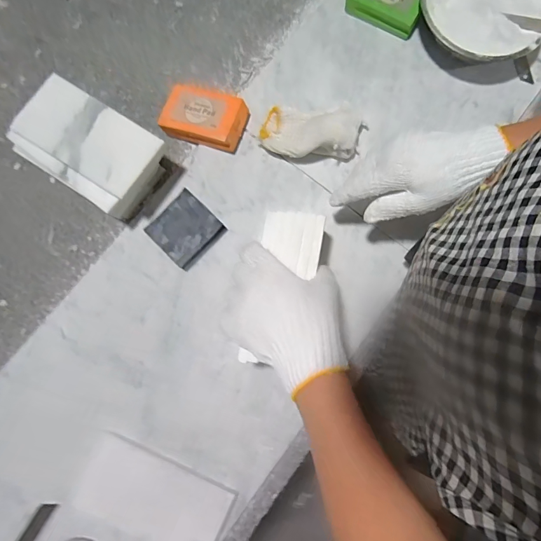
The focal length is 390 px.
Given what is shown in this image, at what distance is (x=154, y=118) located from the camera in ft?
1.690

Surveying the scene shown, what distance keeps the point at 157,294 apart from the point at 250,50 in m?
0.340

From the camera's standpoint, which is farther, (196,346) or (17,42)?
(17,42)

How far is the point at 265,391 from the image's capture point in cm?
45.5

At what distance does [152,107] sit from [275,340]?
14.35 inches

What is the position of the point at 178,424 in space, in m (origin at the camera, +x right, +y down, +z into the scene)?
(-0.095, 0.165, 0.460)

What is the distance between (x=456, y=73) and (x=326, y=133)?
0.700 ft

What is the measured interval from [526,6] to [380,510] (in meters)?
0.577

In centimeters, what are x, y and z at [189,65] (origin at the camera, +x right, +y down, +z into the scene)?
(-10.5, -27.7, 51.9)

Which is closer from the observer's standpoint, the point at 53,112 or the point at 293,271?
the point at 293,271

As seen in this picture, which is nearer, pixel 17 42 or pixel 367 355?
pixel 367 355

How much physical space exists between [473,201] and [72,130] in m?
0.411

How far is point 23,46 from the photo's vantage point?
0.549m

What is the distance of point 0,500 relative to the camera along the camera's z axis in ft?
1.575

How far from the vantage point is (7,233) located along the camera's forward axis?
0.520 metres

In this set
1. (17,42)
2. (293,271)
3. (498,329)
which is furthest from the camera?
(17,42)

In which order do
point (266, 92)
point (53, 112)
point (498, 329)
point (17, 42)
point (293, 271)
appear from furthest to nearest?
point (17, 42) > point (266, 92) > point (53, 112) > point (293, 271) > point (498, 329)

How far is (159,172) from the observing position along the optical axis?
0.497m

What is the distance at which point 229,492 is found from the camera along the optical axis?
0.448 meters

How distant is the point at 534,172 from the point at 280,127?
326 millimetres

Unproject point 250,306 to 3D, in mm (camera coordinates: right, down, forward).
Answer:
(-15, 30, 358)

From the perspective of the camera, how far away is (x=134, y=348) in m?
0.475

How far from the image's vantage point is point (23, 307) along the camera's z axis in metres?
0.507
